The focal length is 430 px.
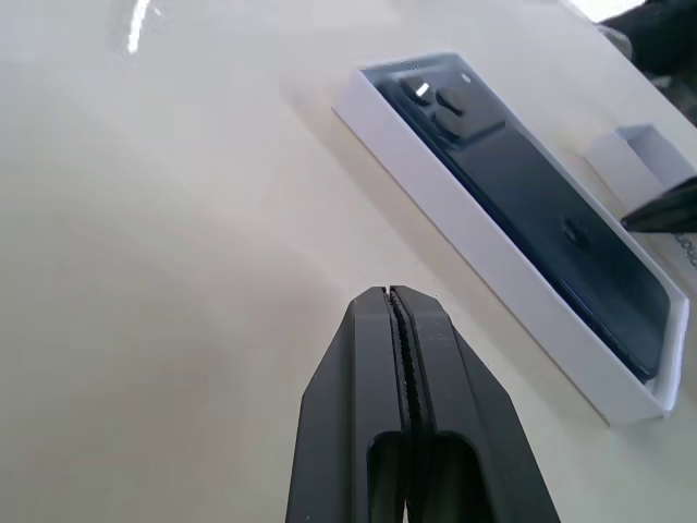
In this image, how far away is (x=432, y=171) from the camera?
0.509ft

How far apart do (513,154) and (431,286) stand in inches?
3.09

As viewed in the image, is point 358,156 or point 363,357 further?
point 358,156

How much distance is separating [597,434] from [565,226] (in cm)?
7.9

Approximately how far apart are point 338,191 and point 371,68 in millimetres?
51

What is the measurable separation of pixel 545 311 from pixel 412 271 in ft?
0.159

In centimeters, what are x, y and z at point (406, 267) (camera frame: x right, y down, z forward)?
(2.0, 0.2, 14.7)

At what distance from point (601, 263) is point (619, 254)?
0.020 meters

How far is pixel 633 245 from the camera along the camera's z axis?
19.6 cm

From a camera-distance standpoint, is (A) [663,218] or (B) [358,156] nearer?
(B) [358,156]

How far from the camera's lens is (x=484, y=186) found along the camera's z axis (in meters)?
0.157

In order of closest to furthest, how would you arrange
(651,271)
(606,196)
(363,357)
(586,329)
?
(363,357), (586,329), (651,271), (606,196)

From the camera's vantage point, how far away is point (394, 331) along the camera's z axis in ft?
0.248

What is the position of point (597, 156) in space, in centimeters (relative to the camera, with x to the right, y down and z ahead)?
(16.5, -7.1, 28.3)

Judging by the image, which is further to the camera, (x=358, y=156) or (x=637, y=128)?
(x=637, y=128)

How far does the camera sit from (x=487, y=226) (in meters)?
0.150

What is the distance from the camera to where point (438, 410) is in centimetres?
6.0

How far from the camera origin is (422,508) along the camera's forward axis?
0.210ft

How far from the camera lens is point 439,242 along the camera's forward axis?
0.163 meters

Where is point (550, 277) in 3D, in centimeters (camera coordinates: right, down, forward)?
(6.9, 0.5, 14.6)

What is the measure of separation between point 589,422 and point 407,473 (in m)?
0.122

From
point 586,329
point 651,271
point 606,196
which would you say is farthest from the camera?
point 606,196

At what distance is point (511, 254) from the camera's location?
0.484 ft
